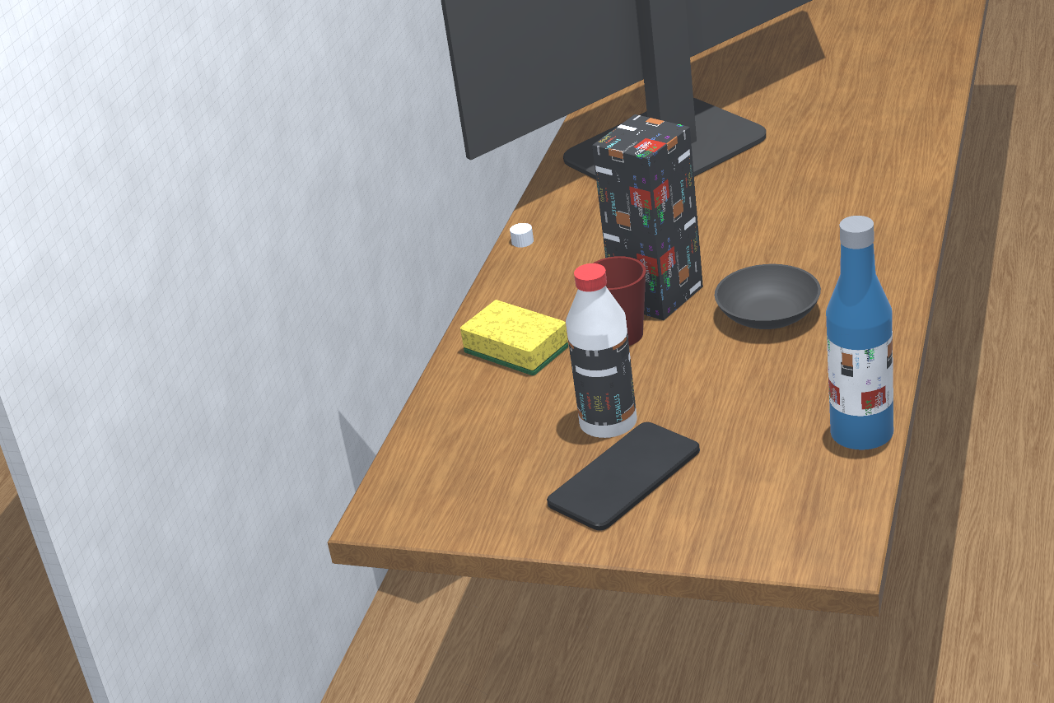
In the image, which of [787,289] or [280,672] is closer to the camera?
[787,289]

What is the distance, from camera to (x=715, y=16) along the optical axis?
220.4cm

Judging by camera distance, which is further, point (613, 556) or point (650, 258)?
point (650, 258)

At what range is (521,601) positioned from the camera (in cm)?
255.8

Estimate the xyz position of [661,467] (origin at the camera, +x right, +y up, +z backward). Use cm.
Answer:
(12.8, -11.0, -169.3)

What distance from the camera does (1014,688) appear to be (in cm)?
229.9

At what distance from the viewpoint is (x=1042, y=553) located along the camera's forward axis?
2.504 metres

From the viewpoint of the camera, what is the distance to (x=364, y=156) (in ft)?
8.135

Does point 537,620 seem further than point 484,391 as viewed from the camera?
Yes

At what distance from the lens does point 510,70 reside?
80.15 inches

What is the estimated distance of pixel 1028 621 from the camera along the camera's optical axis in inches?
94.37

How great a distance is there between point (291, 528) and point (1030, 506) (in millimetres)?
1077

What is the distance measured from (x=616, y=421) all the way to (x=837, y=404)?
218mm

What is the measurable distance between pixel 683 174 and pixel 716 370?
21.2 centimetres

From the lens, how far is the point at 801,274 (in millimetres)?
1912

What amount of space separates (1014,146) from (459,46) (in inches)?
71.68

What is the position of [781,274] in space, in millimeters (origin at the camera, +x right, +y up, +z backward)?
(276, 84, -1927)
